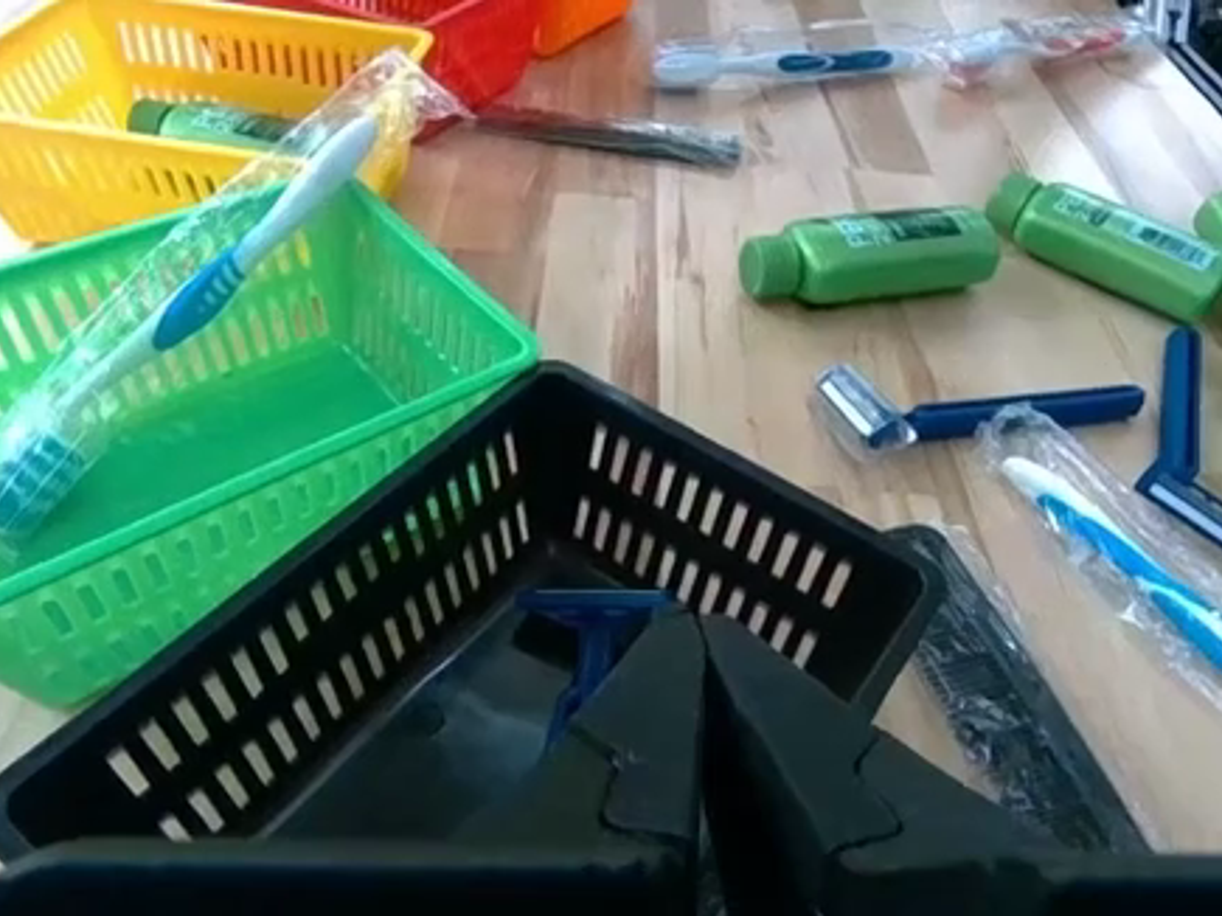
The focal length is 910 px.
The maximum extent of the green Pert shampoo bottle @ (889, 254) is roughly 10.1 centimeters.
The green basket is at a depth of 30.9 centimeters.
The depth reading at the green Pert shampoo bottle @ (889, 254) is 34.2 centimeters.
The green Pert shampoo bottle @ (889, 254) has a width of 3.2 centimeters.
